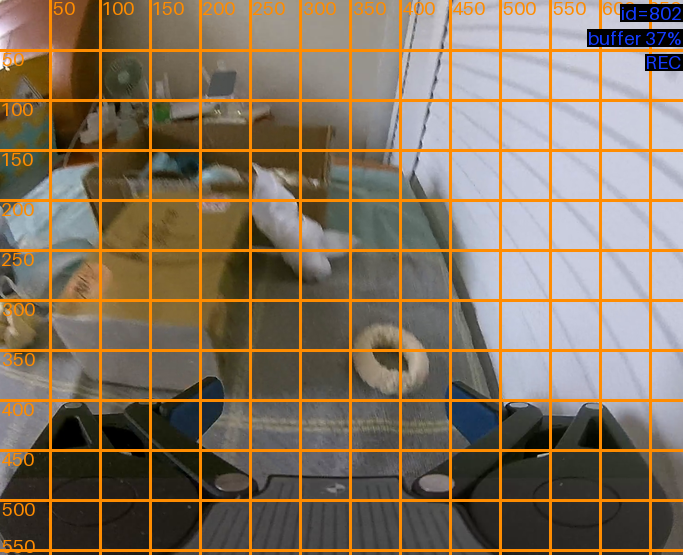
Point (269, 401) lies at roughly 18 cm from the camera.
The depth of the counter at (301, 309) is 23 cm.
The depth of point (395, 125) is 85 cm.
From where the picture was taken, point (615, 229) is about 12 cm away.
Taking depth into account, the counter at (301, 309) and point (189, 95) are 91 cm apart.
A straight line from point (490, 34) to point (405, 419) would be 33 cm long.
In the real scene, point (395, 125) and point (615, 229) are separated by 82 cm, point to point.
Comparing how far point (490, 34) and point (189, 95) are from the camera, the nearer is point (490, 34).
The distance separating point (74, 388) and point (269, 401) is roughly 13 cm.
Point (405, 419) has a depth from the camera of 18 cm.
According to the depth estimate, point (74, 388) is 16 cm from the camera.
